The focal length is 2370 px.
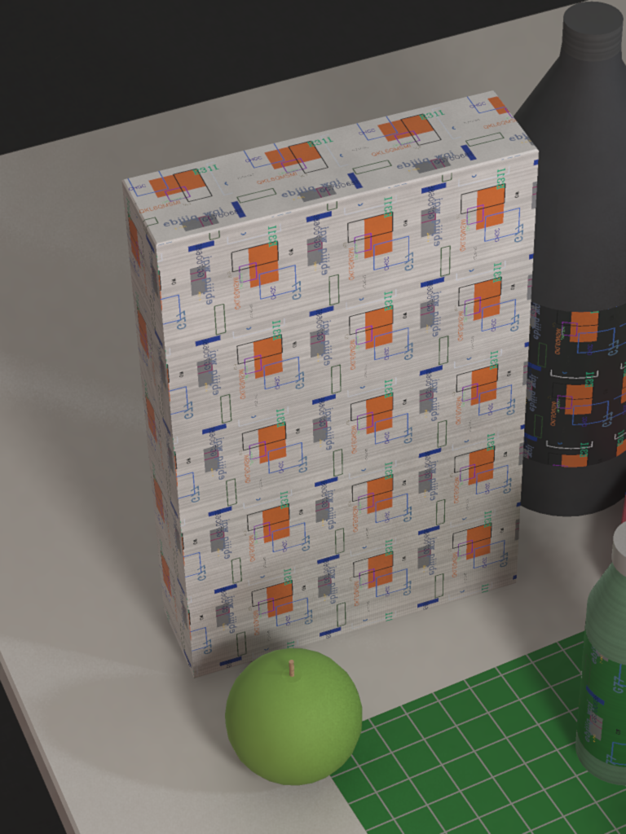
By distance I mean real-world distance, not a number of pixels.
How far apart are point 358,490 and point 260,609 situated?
0.292 ft

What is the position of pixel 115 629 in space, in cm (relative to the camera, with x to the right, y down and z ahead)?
(-10.9, 11.8, 131.0)

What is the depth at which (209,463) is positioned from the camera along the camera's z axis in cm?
118.0

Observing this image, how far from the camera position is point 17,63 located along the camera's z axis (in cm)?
277.4

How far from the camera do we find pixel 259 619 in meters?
1.270

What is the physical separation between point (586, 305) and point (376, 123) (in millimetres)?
183

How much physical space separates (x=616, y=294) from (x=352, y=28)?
5.277ft

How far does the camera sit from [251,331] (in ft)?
3.713

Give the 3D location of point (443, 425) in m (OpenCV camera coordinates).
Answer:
(0.067, 0.004, 1.222)

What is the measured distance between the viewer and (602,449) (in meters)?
1.334

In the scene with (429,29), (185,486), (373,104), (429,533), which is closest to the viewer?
(185,486)

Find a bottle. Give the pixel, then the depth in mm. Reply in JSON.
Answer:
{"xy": [578, 273], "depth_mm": 1242}

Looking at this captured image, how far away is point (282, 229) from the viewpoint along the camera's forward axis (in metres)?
1.097

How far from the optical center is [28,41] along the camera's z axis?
2.807m

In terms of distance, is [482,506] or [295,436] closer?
[295,436]

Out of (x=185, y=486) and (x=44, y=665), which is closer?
(x=185, y=486)

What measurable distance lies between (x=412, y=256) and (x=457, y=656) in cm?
25.9

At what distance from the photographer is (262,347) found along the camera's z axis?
114.1 centimetres
